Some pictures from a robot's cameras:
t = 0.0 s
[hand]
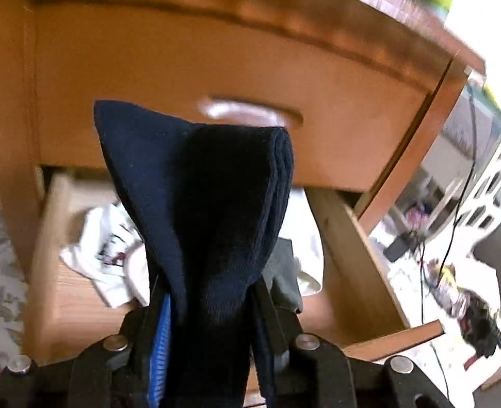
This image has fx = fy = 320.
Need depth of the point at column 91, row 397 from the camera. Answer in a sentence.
The camera is separated from the point at column 91, row 397 by 5.1 centimetres.
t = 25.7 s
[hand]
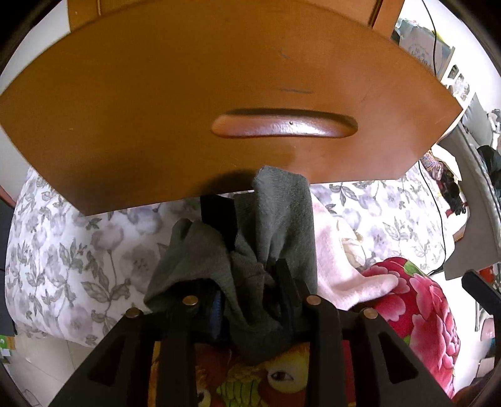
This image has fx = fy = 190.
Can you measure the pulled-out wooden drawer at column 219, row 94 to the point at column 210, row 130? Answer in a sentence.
The Euclidean distance from the pulled-out wooden drawer at column 219, row 94 to the point at column 210, row 130 measures 2.5 centimetres.
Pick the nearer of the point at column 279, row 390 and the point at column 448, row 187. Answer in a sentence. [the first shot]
The point at column 279, row 390 and the point at column 448, row 187 differ in depth, and the closer of them is the point at column 279, row 390.
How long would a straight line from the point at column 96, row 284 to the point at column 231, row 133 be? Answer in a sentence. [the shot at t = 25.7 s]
The distance of the point at column 96, row 284 from the point at column 231, row 133 is about 29.6 centimetres.
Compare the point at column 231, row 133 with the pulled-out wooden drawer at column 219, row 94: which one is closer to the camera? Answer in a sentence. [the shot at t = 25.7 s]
Of the two, the point at column 231, row 133 and the pulled-out wooden drawer at column 219, row 94, the one nearest the camera is the pulled-out wooden drawer at column 219, row 94.
